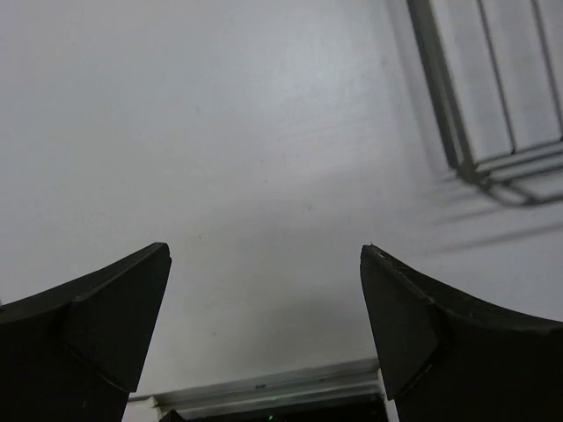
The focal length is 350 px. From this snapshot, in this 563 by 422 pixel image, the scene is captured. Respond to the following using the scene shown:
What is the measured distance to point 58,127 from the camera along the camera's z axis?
319 millimetres

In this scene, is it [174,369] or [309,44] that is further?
[174,369]

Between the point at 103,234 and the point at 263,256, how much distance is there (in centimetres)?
15.4

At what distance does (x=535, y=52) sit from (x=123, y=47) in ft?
1.056

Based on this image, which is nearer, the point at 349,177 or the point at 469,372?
the point at 469,372

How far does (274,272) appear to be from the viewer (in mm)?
294

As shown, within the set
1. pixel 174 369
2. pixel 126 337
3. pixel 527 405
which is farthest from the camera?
pixel 174 369

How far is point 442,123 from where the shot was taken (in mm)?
257

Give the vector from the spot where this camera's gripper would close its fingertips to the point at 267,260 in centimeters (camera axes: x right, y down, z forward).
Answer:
(-0.1, 2.3, 14.5)

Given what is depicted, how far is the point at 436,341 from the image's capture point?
0.077 meters

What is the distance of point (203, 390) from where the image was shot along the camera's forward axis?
1.053ft

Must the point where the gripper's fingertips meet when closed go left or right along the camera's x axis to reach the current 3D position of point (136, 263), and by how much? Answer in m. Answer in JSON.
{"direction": "left", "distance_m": 0.042}

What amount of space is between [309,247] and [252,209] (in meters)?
0.057

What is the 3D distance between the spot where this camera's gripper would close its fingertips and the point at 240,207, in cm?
14.8

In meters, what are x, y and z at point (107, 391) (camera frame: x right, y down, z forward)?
(-0.048, 0.051, 0.099)

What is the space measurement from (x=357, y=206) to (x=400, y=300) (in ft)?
0.592

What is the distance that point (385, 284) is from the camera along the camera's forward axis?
0.377 feet

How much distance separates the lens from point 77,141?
0.317 m

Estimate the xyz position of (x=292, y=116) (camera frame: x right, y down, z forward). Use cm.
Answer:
(1.4, -7.9, 27.7)

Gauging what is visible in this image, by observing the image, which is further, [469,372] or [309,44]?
[309,44]

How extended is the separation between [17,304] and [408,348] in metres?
0.102

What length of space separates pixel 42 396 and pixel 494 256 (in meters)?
0.286

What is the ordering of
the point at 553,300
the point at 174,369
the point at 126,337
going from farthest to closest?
the point at 174,369
the point at 553,300
the point at 126,337

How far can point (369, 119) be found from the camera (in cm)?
26.7

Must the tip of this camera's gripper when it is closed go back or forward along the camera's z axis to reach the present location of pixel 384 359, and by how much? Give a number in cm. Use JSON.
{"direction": "back", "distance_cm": 3.3}

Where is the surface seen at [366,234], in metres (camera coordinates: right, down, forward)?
(0.073, 0.016, 0.276)

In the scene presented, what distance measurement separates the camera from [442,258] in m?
0.268
